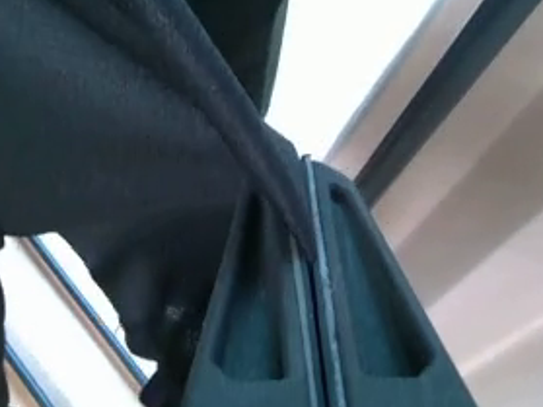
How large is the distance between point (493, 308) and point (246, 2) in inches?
15.15

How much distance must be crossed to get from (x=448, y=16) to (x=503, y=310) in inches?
12.03

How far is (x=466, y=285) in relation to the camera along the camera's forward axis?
644mm

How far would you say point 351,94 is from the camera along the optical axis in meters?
0.626

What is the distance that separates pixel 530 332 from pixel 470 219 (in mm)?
130

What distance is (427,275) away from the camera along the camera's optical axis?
0.679 meters

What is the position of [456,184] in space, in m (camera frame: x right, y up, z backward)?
(0.169, 0.017, -0.578)

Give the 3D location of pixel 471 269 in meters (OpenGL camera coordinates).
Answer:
(0.199, -0.066, -0.627)

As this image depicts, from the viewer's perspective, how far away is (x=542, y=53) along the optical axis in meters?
0.460

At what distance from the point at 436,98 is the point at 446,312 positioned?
43.3 cm

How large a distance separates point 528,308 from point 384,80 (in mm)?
260

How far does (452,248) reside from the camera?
631 mm

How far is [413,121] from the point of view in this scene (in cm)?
32.0

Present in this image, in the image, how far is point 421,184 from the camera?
61.4 cm

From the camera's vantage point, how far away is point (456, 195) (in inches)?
23.07

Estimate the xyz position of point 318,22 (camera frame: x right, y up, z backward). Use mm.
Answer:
(44, 169, -590)

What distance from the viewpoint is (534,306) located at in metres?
0.596
